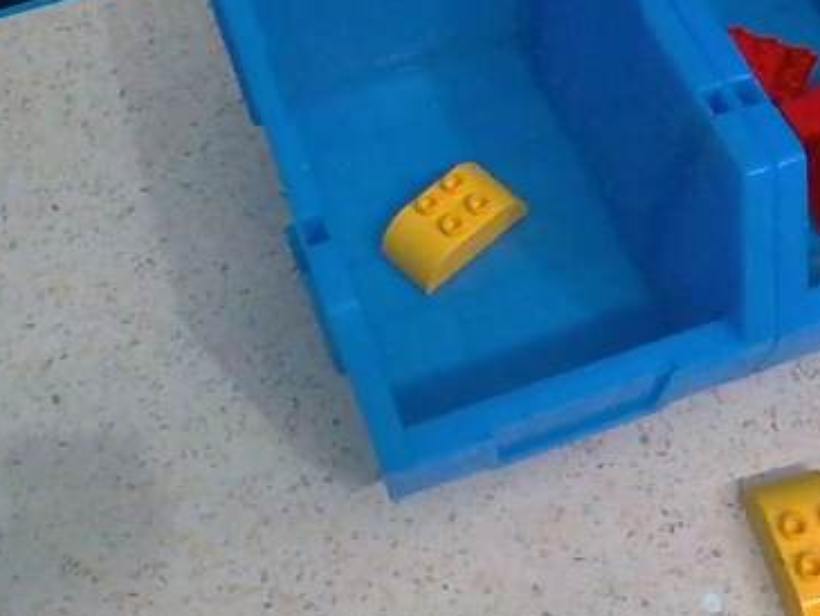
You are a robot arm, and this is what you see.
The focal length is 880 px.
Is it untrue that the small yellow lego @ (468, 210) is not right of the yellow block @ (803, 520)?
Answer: no
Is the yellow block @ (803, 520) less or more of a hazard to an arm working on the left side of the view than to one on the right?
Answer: less
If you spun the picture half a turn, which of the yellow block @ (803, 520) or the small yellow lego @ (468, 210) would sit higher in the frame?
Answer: the yellow block
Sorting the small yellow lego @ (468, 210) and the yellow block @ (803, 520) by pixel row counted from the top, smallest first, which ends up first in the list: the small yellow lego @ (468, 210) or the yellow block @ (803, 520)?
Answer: the small yellow lego
